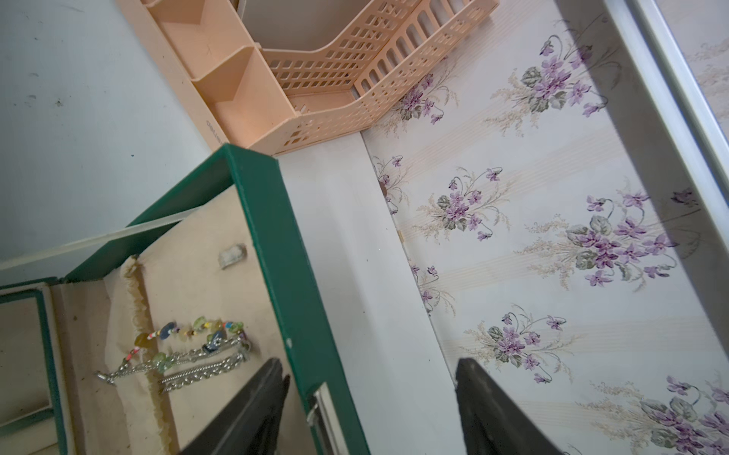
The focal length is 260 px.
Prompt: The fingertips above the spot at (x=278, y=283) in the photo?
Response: No.

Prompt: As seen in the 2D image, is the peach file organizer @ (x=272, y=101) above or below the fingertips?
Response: The peach file organizer @ (x=272, y=101) appears above the fingertips in the 2D image.

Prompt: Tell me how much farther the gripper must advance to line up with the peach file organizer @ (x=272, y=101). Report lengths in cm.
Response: Still 26.4 cm.

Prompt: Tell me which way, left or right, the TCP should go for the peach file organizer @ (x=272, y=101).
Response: I'd say left.

